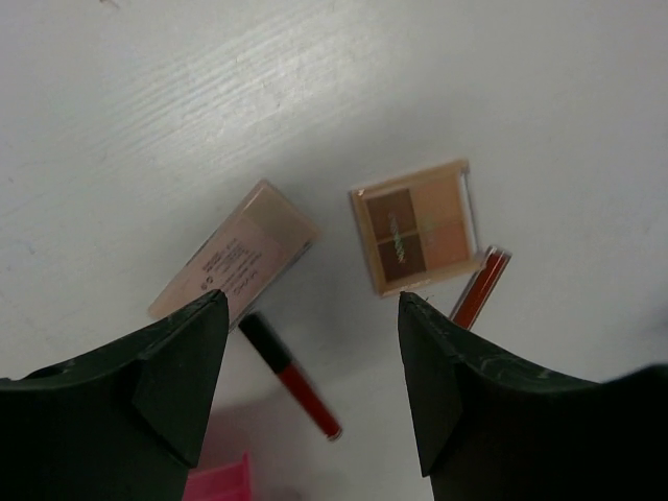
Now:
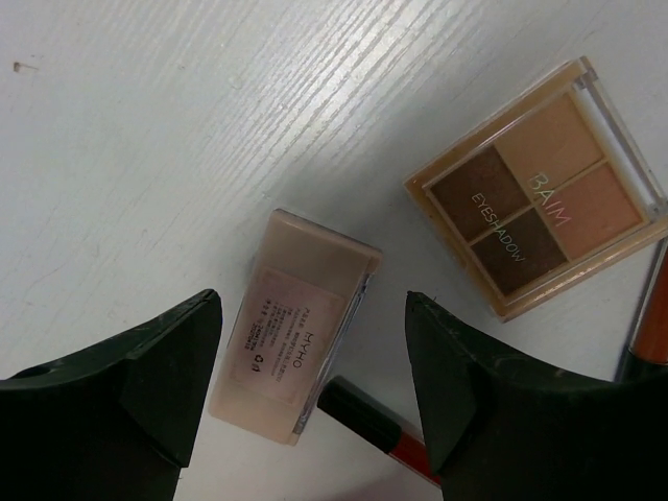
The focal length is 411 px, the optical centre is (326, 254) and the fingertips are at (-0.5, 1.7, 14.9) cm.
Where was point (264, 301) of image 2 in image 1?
[232, 239]
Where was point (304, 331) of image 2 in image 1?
[251, 268]
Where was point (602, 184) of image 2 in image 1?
[456, 232]
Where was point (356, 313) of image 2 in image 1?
[293, 266]
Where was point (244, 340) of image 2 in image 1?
[204, 263]
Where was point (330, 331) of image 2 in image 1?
[270, 273]
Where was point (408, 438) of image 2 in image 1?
[293, 369]
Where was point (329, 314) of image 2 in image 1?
[274, 261]
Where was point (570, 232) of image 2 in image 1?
[432, 253]
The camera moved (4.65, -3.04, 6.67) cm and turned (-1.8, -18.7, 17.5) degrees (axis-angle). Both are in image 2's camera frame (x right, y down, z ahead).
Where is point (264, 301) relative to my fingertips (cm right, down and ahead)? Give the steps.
Match in image 1: (232, 239)
Lens distortion: small
Corrected for the turn = (232, 239) rotated by (1.8, 18.7, -17.5) degrees = (364, 235)
Disparity in x = 364 - 264 = 100 px
Pixels from centre = 364 - 326 = 38 px
Depth = (focal length * move right - pixels from centre * move ahead) / disparity = (411 * 4.65 - 38 * 6.67) / 100 = (1911.15 - 253.46) / 100 = 1657.69 / 100 = 16.6 cm
Right of the camera = (x - centre x) * depth / focal length = (264 - 326) * 16.6 / 411 = -2.5 cm
Down from the camera = (y - centre y) * depth / focal length = (301 - 254) * 16.6 / 411 = 1.9 cm
Offset = (right, down, depth) - fingertips = (-2.5, 1.9, 16.6) - (-0.5, 1.7, 14.9) = (-2.0, 0.2, 1.7) cm
Is that point where the fingertips would close? maybe
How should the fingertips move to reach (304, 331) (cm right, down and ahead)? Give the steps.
Match in image 1: (251, 268)
Lens distortion: small
Corrected for the turn = (251, 268) rotated by (1.8, 18.7, -17.5) degrees = (390, 256)
Disparity in x = 390 - 304 = 86 px
Pixels from centre = 390 - 326 = 64 px
Depth = (focal length * move right - pixels from centre * move ahead) / disparity = (411 * 4.65 - 64 * 6.67) / 86 = (1911.15 - 426.88) / 86 = 1484.27 / 86 = 17.3 cm
Right of the camera = (x - centre x) * depth / focal length = (304 - 326) * 17.3 / 411 = -0.9 cm
Down from the camera = (y - centre y) * depth / focal length = (331 - 254) * 17.3 / 411 = 3.2 cm
Offset = (right, down, depth) - fingertips = (-0.9, 3.2, 17.3) - (-0.5, 1.7, 14.9) = (-0.4, 1.5, 2.4) cm
Is that point where the fingertips would close? no
